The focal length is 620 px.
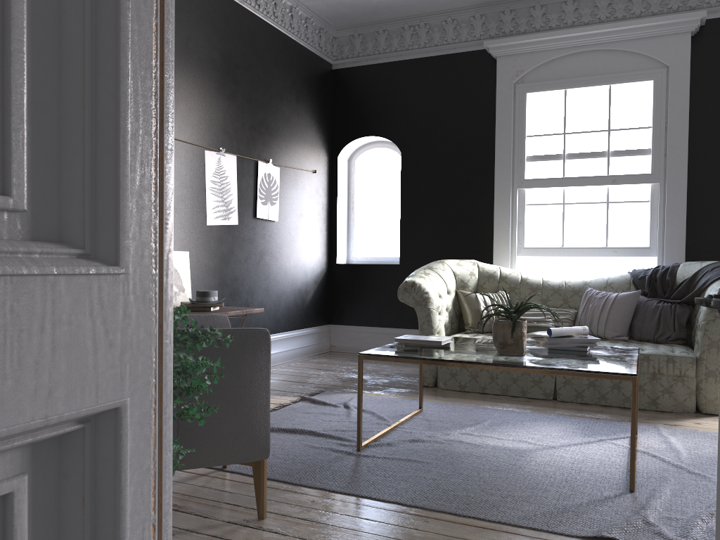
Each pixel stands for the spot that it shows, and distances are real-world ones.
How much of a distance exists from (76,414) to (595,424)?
4.09 meters

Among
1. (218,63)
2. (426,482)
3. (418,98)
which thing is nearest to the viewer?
(426,482)

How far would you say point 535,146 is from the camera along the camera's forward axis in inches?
259

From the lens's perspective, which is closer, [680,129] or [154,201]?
[154,201]

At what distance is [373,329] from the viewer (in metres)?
7.48

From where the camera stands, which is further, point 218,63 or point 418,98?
point 418,98

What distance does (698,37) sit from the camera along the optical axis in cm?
600

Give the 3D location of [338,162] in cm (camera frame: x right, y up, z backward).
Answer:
(-26, 147, -766)

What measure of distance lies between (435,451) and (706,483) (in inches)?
53.7

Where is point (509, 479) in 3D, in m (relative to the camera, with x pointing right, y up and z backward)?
(0.74, -0.98, -3.11)

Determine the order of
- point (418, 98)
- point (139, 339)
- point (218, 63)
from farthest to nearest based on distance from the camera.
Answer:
point (418, 98) → point (218, 63) → point (139, 339)

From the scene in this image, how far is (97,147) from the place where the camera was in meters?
0.75

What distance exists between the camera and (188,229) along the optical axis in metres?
5.31

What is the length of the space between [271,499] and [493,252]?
14.8ft

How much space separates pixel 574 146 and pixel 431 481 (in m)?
4.52

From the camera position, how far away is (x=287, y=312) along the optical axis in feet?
22.4

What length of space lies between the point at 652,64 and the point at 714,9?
2.32 feet

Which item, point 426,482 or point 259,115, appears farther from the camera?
point 259,115

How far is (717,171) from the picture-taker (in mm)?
5960

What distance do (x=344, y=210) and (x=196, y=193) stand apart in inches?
107

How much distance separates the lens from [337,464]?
330cm

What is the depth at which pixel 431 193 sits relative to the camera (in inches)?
282

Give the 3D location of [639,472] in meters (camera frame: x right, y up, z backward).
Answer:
(1.45, -0.99, -3.23)
